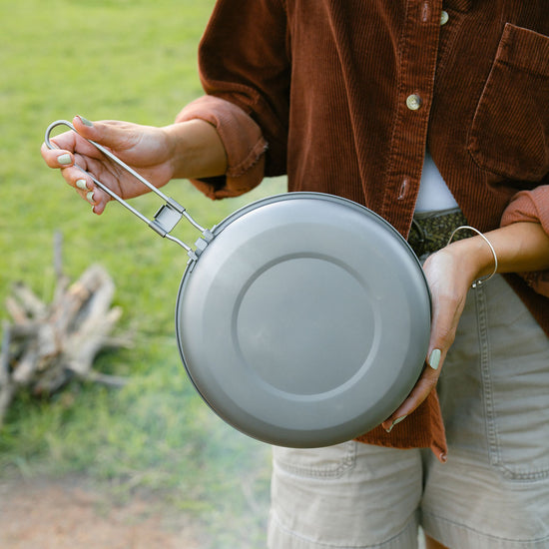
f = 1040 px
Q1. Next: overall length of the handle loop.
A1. 15 centimetres

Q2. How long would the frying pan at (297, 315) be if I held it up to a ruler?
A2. 34 centimetres

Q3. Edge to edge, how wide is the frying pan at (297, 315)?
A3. 19 centimetres

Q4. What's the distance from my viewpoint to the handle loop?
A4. 82 centimetres

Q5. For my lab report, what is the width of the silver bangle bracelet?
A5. 5 centimetres

